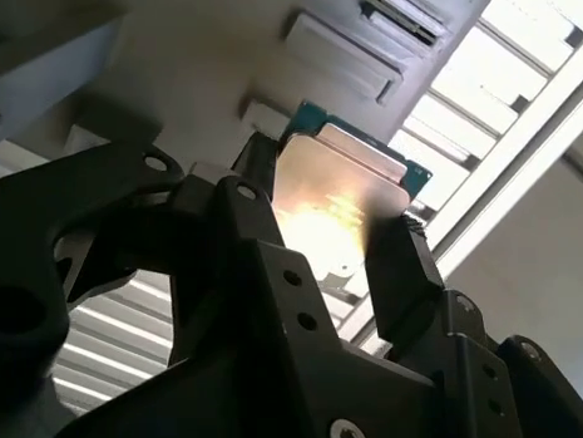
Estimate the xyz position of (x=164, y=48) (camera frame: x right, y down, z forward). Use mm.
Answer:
(-61, -83, 243)

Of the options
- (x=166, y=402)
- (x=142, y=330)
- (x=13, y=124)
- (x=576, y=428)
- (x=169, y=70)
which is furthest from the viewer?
(x=142, y=330)

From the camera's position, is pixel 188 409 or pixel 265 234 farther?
pixel 265 234

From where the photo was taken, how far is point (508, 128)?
267 mm

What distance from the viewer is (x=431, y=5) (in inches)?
8.94

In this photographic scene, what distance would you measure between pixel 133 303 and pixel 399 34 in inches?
9.43

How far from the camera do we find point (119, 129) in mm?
242

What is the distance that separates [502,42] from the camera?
0.793 ft

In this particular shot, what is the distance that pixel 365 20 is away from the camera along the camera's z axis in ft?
0.762

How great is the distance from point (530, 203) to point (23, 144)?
121.8 centimetres

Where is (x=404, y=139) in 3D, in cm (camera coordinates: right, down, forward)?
(6.2, -4.4, 27.1)

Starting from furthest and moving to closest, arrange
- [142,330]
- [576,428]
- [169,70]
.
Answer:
[142,330], [169,70], [576,428]

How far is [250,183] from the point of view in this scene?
0.375 feet

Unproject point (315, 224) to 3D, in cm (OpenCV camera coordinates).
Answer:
(0.7, 0.1, 14.7)

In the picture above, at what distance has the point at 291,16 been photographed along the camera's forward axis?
0.233 metres

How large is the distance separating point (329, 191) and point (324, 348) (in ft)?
0.233

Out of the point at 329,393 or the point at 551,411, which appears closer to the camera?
the point at 329,393

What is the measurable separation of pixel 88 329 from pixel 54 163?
290mm

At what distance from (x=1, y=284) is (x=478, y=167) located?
26.0 centimetres

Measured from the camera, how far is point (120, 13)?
231mm

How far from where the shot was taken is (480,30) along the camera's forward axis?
239mm

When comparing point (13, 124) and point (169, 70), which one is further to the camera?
point (169, 70)

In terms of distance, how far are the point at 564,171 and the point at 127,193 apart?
129.8 cm
